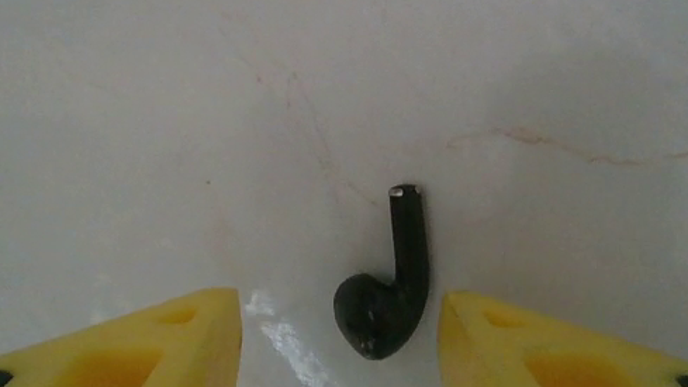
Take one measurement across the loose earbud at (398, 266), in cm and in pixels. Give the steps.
Real size ≈ 2.8 cm
Edges: (355, 349), (425, 216)
Apparent size = √((425 − 355)² + (349 − 216)²) = 150 px
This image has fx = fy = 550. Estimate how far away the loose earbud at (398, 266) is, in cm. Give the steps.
Distance = focal length × real size ÷ apparent size = 550 × 2.8 ÷ 150 = 10.3 cm
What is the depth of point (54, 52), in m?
0.141
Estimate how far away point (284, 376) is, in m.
0.118
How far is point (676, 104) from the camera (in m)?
0.091
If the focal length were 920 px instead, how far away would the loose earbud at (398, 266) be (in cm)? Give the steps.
Distance = focal length × real size ÷ apparent size = 920 × 2.8 ÷ 150 = 17.2 cm
